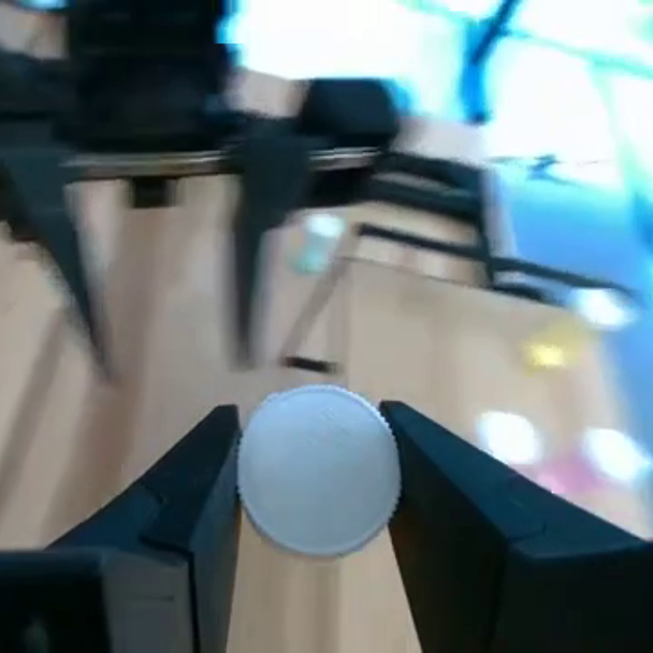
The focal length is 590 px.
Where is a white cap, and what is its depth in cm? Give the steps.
Pixel: (316, 445)
Edges: (319, 387), (319, 555)
Apparent size = 555 - 387 = 168 px
Real size ≈ 2.6 cm
Depth = focal length × real size / apparent size = 590 × 2.6 / 168 = 9.1 cm
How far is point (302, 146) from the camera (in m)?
0.216
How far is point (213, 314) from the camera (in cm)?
52.8
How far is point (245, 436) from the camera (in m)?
0.092
